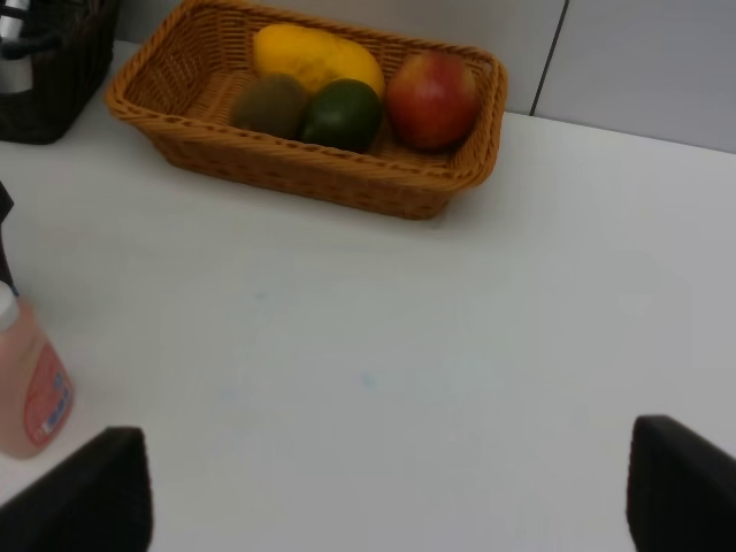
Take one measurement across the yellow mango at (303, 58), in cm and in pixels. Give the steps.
True span ≈ 11.5 cm
Edges: (254, 49), (382, 74)
Span in pixels = sqrt((382 - 254)^2 + (74 - 49)^2) = 130 px
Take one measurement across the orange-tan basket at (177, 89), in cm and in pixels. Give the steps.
True span ≈ 30.0 cm
Edges: (123, 69), (498, 144)
Span in pixels = sqrt((498 - 123)^2 + (144 - 69)^2) = 382 px
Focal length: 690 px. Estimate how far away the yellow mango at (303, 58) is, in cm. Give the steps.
Distance from the camera = focal length * true span / span in pixels = 690 * 11.5 / 130 = 61.0 cm
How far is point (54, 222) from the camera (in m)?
0.522
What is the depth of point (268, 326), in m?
0.475
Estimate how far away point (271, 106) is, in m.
0.546
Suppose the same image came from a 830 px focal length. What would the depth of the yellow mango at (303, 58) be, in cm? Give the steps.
Distance from the camera = focal length * true span / span in pixels = 830 * 11.5 / 130 = 73.4 cm
